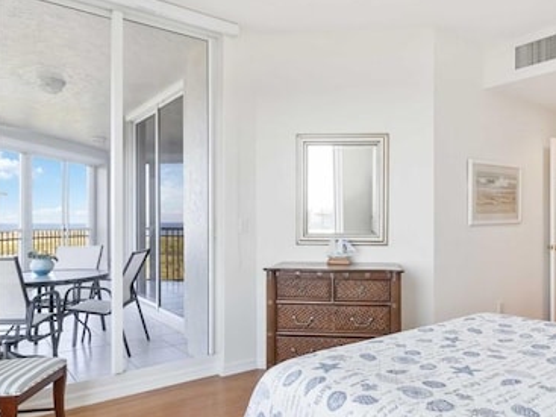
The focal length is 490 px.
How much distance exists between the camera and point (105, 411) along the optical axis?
10.2 ft

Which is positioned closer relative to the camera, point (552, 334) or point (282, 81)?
point (552, 334)

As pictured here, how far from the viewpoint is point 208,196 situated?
3.90m

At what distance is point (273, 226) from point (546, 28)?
107 inches

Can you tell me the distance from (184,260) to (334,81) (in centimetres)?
189

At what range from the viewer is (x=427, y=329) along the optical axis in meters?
2.17

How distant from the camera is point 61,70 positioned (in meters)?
3.47

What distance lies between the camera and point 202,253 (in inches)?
154

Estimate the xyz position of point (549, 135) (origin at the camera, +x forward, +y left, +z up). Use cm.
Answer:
(492, -284, 76)

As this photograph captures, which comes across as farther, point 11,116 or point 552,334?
point 11,116

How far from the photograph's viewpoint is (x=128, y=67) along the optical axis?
3.72m

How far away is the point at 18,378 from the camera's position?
240 centimetres

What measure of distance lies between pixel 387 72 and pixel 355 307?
1918 mm

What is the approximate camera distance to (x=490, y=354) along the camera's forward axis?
177 centimetres

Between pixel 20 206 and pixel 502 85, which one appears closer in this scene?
pixel 20 206

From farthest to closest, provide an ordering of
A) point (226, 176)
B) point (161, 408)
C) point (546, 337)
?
point (226, 176), point (161, 408), point (546, 337)

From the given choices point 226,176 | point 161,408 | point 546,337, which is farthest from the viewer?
point 226,176

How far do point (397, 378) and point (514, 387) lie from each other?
0.36 meters

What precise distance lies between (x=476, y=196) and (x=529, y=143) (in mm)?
1098

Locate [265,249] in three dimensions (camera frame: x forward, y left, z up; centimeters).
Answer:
(404, 9, -35)

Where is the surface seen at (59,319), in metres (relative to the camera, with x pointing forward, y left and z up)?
(3.46, 1.49, -0.77)

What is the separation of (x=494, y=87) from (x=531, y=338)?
2.94 metres

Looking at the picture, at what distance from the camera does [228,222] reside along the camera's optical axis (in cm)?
390
